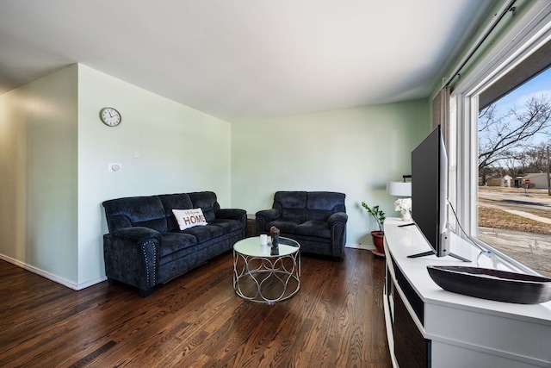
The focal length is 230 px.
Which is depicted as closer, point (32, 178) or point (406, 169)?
point (32, 178)

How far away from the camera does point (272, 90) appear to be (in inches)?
122

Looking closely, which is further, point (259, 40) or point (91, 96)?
point (91, 96)

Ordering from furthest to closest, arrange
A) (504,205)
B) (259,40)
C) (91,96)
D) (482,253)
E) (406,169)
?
1. (406,169)
2. (91,96)
3. (259,40)
4. (504,205)
5. (482,253)

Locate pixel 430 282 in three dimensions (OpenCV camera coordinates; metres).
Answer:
(0.69, 0.44, 1.02)

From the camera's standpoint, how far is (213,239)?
3076 mm

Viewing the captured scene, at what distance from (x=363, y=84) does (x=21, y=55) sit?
3.71m

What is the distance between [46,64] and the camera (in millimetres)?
2414

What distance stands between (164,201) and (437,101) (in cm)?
366

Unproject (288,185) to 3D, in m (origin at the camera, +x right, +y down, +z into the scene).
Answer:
(0.26, 0.03, 4.39)

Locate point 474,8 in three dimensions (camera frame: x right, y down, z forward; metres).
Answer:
(1.41, -1.24, 1.60)

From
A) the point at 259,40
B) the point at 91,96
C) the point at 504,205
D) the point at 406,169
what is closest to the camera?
the point at 504,205

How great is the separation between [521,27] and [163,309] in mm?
3251

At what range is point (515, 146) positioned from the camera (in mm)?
1519

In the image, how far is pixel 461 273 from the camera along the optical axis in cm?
87

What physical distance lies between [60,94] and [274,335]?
3349 millimetres

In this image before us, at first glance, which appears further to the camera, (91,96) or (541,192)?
(91,96)

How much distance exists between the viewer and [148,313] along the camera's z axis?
1977 millimetres

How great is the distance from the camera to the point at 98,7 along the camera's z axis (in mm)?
1603

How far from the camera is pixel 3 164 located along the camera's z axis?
3209mm

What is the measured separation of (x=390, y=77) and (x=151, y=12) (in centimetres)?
250

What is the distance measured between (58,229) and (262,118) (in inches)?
137

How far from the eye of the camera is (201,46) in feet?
6.78
